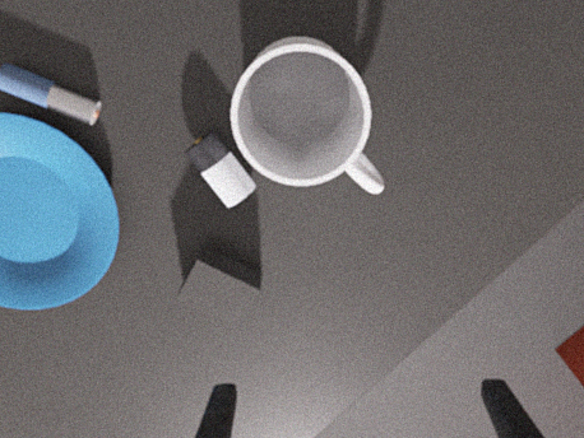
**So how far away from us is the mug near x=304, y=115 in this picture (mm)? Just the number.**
457

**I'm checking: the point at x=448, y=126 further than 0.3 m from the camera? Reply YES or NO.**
YES

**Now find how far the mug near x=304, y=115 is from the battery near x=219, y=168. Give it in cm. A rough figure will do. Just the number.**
7

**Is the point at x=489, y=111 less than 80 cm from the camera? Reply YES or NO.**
YES

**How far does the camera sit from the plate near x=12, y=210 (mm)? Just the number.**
480

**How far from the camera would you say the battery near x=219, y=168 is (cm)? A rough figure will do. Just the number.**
45

